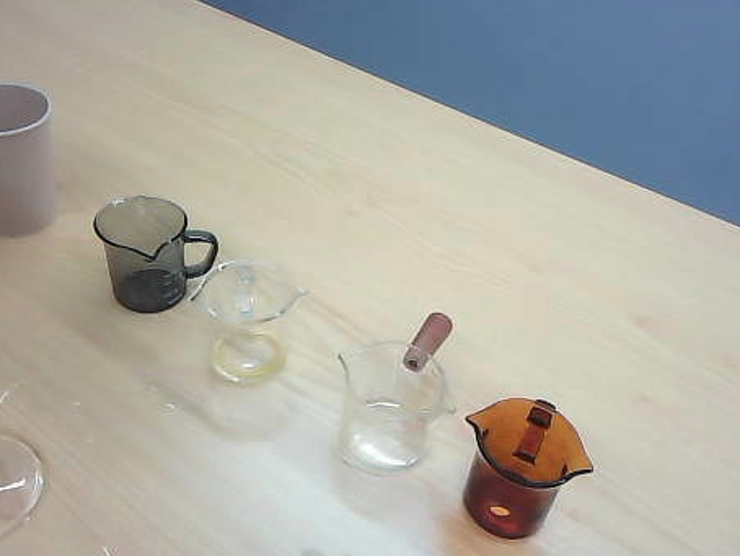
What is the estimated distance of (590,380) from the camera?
1.719ft

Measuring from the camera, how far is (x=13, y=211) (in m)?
0.56

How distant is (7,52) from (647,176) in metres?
1.14

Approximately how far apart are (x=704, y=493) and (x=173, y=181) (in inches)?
18.95

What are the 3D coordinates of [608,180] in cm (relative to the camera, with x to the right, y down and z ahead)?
(23.7, -9.7, 73.1)

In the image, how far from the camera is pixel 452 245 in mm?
626

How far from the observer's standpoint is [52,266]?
0.56m

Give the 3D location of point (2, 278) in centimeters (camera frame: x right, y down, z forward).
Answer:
(-26.2, 0.0, 54.4)

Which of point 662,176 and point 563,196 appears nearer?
point 563,196

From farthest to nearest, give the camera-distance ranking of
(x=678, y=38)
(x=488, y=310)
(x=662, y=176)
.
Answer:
(x=662, y=176) > (x=678, y=38) > (x=488, y=310)

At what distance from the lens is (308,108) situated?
0.78 m

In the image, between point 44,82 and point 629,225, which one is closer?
point 629,225

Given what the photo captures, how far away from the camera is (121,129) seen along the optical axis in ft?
2.32

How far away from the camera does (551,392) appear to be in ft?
1.68

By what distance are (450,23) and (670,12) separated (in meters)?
0.44

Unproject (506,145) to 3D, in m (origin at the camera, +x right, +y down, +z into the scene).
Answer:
(0.140, -0.136, 0.760)

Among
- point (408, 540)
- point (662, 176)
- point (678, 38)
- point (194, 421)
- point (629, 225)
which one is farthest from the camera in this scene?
point (662, 176)

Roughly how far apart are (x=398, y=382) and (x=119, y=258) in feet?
0.67

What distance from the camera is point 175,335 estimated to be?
1.702 feet

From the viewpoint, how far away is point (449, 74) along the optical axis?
1599 mm

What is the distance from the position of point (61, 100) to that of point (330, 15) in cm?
107.5

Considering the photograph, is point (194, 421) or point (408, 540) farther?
point (194, 421)

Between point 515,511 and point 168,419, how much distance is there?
218 millimetres
